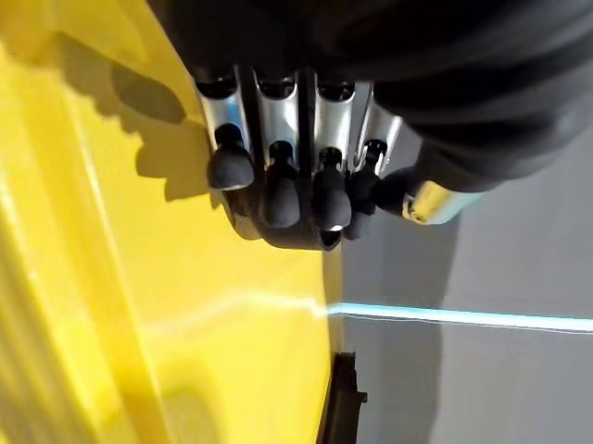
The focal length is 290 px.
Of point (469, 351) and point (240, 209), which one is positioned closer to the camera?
point (240, 209)

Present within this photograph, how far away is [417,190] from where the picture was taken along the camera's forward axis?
0.310 feet

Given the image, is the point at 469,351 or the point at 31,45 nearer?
the point at 31,45

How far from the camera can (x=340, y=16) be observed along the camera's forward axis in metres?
0.048

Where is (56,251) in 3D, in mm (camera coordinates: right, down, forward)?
(-70, 4, 82)

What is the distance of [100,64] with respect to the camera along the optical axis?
0.087m

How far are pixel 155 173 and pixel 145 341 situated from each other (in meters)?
0.063

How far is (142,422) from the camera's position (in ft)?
0.361

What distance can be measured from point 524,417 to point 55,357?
1166 mm

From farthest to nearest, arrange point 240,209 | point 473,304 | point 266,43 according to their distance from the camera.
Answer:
1. point 473,304
2. point 240,209
3. point 266,43

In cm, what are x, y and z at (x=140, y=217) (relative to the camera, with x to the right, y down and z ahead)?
(-5.7, -0.7, 10.3)

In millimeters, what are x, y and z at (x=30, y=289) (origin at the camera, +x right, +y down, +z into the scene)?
(-73, 14, 77)

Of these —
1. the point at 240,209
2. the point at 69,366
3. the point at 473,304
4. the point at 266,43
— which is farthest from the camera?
the point at 473,304

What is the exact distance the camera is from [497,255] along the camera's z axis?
0.735 m

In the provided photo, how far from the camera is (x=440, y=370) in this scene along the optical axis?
2.890ft

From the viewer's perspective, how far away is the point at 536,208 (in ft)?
2.224

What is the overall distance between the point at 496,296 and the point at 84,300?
2.961 feet

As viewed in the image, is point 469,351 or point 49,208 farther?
point 469,351

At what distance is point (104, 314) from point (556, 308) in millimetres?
966

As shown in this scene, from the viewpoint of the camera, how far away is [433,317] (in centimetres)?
83.8

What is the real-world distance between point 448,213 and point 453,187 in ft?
0.064

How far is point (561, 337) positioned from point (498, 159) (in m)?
0.972

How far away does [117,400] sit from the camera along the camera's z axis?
0.100 metres
